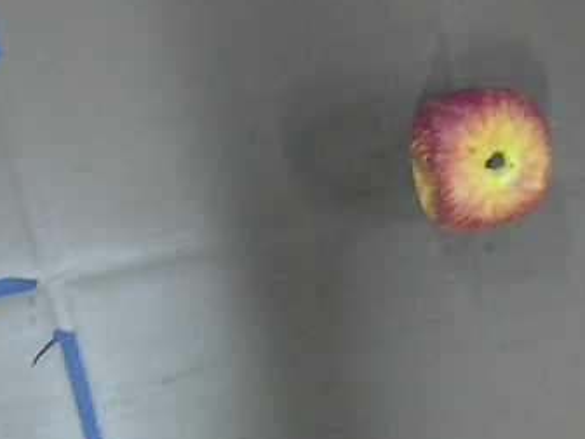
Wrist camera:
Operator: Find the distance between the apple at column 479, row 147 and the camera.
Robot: ~375 mm.
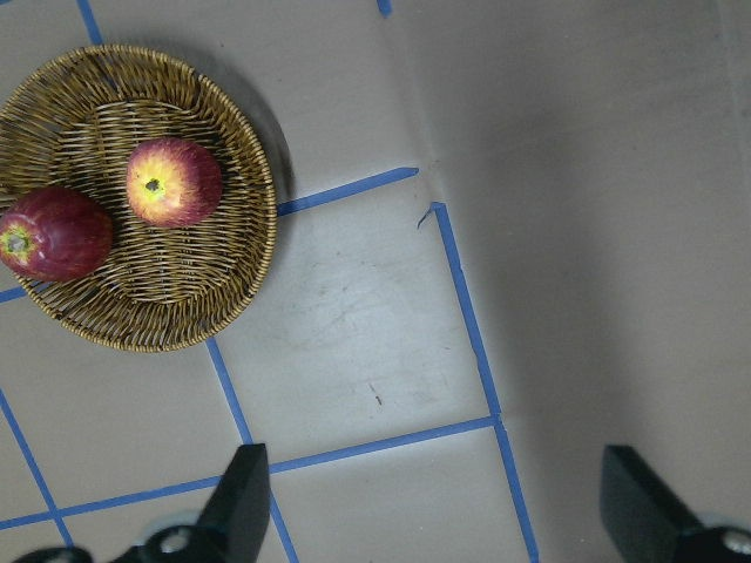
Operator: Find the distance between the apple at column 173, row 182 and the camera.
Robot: ~403 mm.
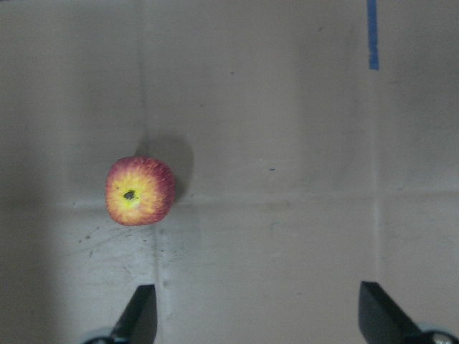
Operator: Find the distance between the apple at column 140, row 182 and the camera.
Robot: ~307 mm.
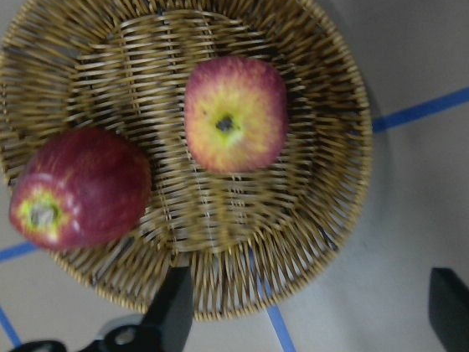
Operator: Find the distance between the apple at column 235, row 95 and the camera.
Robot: ~223 mm.
